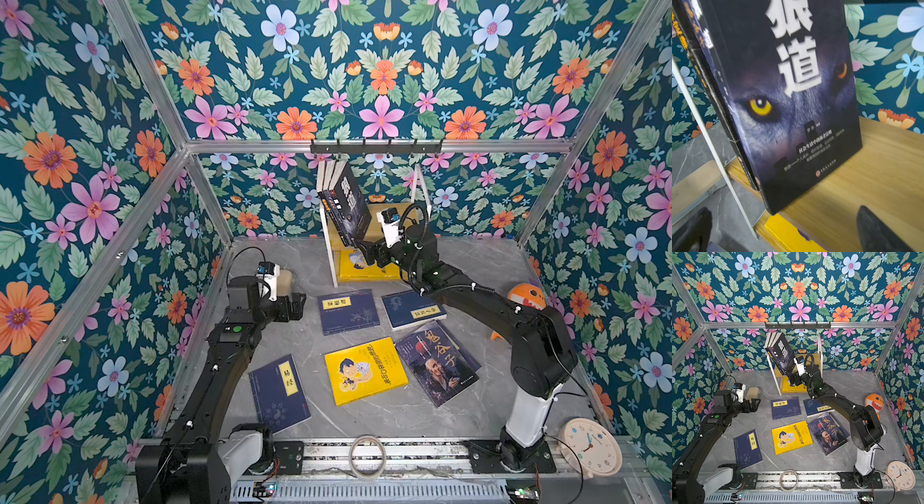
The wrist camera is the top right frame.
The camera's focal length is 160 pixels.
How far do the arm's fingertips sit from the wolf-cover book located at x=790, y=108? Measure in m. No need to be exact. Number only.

0.09

